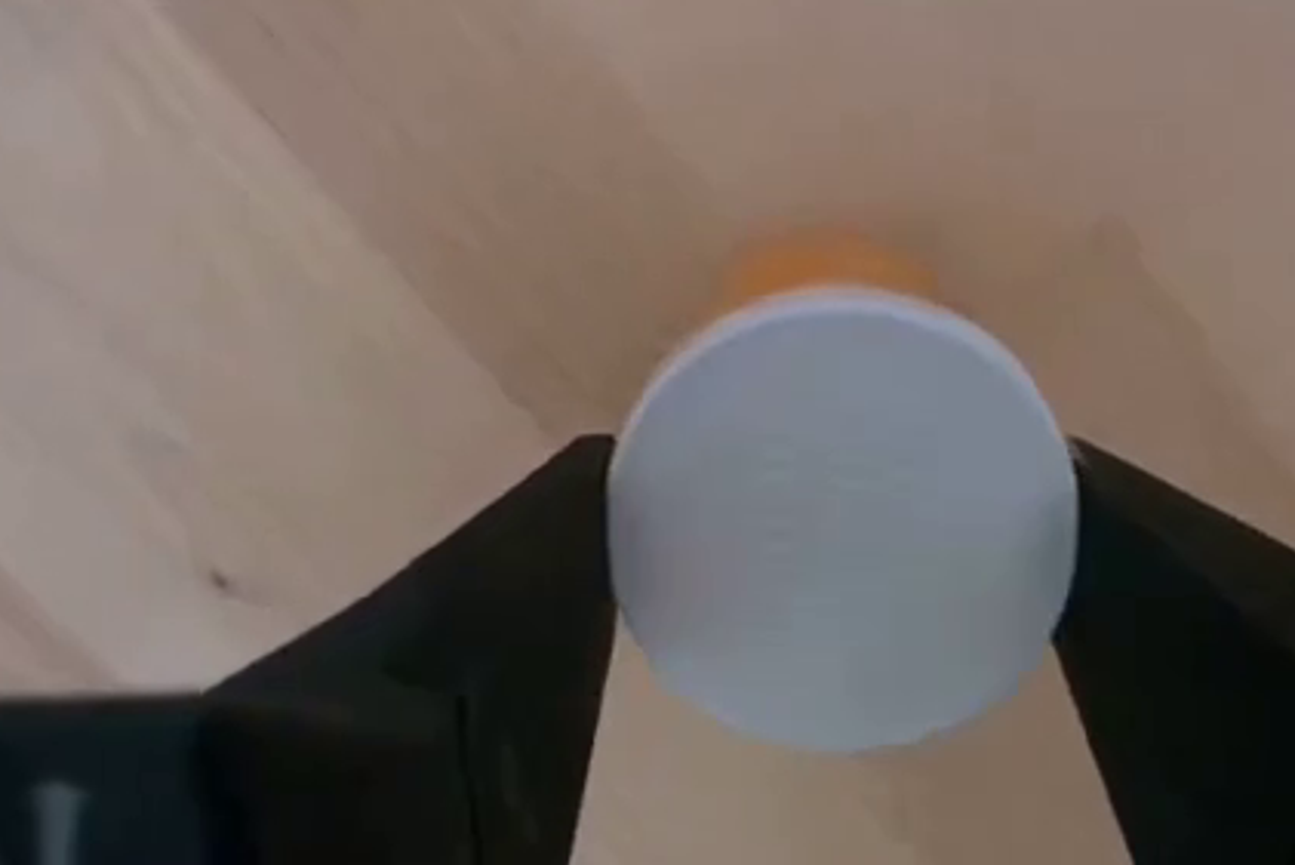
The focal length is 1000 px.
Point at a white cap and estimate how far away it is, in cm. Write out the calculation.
Location: (841, 466)
Endpoints: (842, 287), (842, 749)
Span in the image = 749 - 287 = 462 px
True span ≈ 4.6 cm
Depth = focal length · true span / span in the image = 1000 · 4.6 / 462 = 10.0 cm
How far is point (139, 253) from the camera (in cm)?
16.6
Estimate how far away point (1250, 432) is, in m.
0.17
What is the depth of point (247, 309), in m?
0.17
